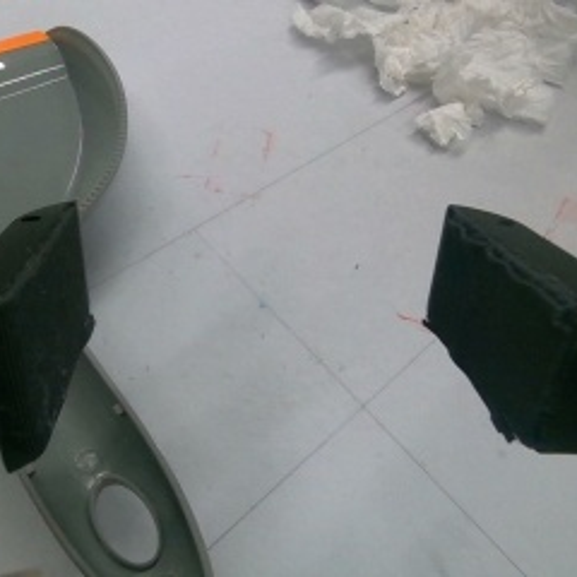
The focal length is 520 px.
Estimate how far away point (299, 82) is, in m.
0.266
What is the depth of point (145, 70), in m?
0.260
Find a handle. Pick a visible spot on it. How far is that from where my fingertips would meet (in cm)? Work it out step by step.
Where the fingertips would meet: at (251, 266), depth ≈ 10.8 cm
Handle: at (116, 515), depth ≈ 13.3 cm
Ahead = object depth − fingertip depth = 13.3 − 10.8 = 2.5 cm
Right of the fingertips ≈ -3.3 cm
Down from the fingertips ≈ 6.3 cm
Straight-line distance = √(ahead² + right² + down²) = √(2.5² + (-3.3)² + 6.3²) = 7.5 cm
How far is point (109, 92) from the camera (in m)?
0.219
